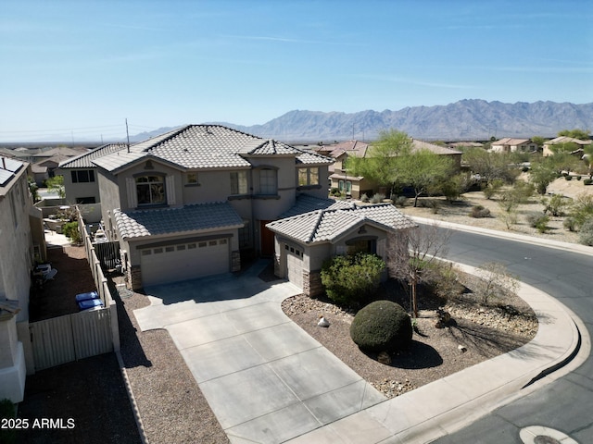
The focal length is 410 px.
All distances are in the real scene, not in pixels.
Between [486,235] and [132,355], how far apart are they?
26969mm

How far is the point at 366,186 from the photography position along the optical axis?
49.3m

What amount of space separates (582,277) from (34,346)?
971 inches

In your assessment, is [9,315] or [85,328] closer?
[9,315]

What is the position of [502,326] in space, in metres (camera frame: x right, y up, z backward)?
(7.87, -4.01, -15.59)

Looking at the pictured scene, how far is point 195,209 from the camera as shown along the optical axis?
70.0ft

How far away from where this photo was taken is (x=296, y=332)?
49.3ft

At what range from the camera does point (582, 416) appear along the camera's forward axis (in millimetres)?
10711

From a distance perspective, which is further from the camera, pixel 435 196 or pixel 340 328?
pixel 435 196

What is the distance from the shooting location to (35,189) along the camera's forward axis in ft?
159

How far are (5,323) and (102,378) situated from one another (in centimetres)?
309

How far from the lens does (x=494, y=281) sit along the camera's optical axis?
19.0m

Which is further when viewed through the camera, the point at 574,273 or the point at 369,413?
the point at 574,273

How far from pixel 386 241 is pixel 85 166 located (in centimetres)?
2934

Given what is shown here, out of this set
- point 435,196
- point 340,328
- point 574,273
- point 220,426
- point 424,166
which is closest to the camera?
point 220,426

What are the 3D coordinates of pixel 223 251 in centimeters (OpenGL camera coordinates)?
(-378, -152, -2123)

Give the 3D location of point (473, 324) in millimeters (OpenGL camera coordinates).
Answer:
(6803, -3946, -15750)

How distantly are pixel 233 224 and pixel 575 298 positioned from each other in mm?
16511

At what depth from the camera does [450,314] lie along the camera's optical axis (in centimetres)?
1664

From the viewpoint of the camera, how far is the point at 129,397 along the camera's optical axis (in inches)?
436

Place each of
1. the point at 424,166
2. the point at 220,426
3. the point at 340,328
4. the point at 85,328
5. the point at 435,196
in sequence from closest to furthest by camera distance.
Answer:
1. the point at 220,426
2. the point at 85,328
3. the point at 340,328
4. the point at 424,166
5. the point at 435,196

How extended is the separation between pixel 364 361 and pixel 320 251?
5.93 m

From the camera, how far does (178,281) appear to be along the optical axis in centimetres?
2011
